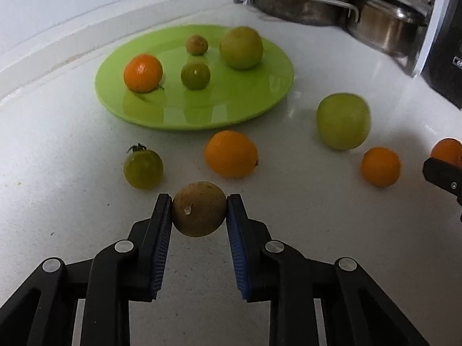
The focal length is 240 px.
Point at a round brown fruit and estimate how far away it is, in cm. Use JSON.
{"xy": [200, 203], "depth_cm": 10.7}
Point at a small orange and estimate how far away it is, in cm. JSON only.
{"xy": [229, 153], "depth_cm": 16.0}
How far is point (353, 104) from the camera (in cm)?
16.1
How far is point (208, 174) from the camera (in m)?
0.178
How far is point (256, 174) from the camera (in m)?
0.176
